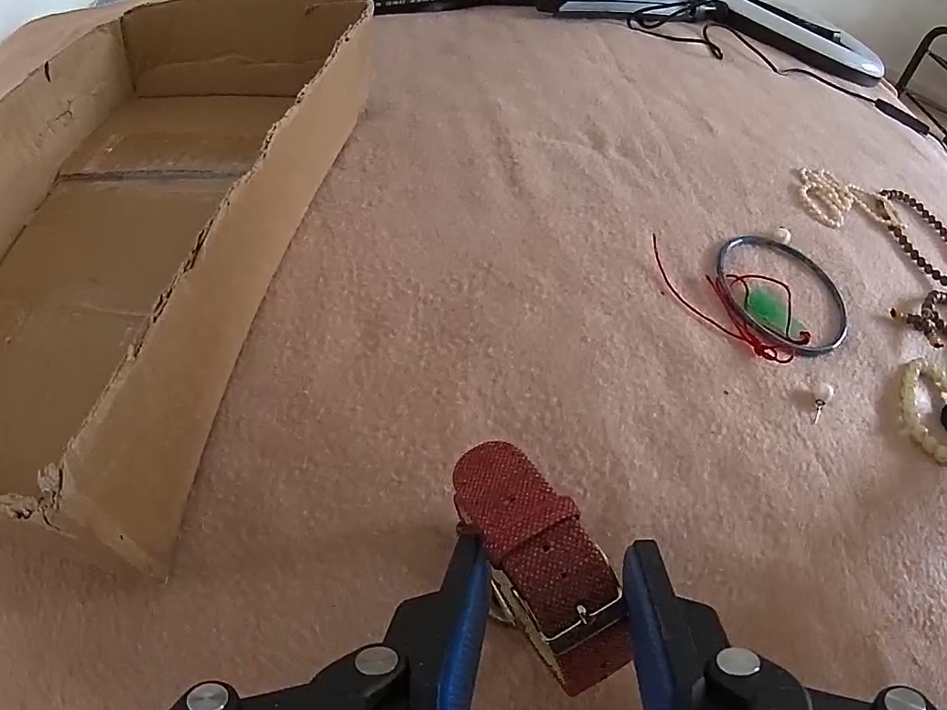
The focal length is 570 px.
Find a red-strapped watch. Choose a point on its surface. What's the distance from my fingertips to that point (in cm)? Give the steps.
Where the fingertips would meet: pixel (551, 557), depth ≈ 13.1 cm
Red-strapped watch: pixel (557, 587), depth ≈ 11.1 cm
Forward = object depth - fingertip depth = 11.1 - 13.1 = -2.0 cm
Right of the fingertips ≈ 0.1 cm
Down from the fingertips ≈ 0.1 cm
Total distance = sqrt(forward^2 + right^2 + down^2) = sqrt((-2.0)^2 + 0.1^2 + 0.1^2) = 2.0 cm
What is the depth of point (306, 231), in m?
0.205
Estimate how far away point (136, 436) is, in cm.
10.2
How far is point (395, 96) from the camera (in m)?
0.269
